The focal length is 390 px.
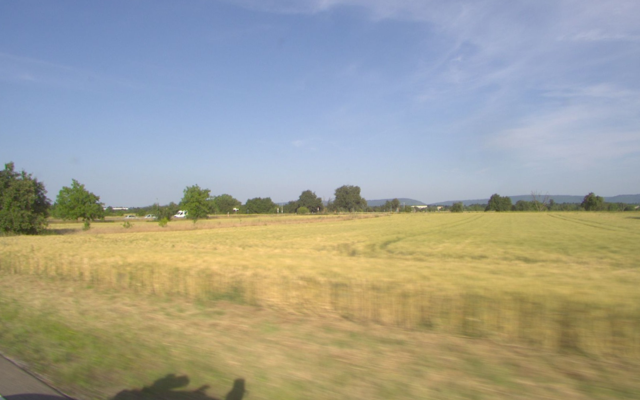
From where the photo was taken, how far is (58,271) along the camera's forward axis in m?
10.8

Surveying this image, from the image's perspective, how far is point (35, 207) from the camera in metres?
29.5

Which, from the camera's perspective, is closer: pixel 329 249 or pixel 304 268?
pixel 304 268

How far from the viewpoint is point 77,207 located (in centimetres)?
6953

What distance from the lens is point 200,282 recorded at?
7873 millimetres

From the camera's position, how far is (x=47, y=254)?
11.1m

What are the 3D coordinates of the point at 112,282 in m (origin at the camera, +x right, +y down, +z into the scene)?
(-5.09, 1.95, 9.45)

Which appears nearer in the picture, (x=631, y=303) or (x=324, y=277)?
(x=631, y=303)

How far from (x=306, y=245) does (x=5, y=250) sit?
1113 cm

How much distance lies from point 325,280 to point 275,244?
1262 centimetres

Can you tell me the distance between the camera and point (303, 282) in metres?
6.96

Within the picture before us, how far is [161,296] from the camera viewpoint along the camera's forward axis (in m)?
8.19

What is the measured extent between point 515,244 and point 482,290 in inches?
571

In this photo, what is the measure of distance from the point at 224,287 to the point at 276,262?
6.32 ft

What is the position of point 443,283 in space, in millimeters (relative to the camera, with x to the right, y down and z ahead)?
(1969, 1292, 6221)

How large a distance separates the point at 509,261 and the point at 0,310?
12714 mm

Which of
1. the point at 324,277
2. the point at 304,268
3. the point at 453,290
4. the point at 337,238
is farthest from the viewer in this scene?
the point at 337,238

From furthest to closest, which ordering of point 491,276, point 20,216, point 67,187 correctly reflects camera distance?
point 67,187 → point 20,216 → point 491,276

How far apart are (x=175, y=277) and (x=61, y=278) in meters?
4.30

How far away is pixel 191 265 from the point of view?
855cm

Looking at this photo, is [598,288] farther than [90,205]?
No

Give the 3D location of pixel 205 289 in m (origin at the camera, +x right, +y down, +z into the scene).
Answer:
(-2.28, 1.72, 7.72)

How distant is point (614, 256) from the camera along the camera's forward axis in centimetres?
1268
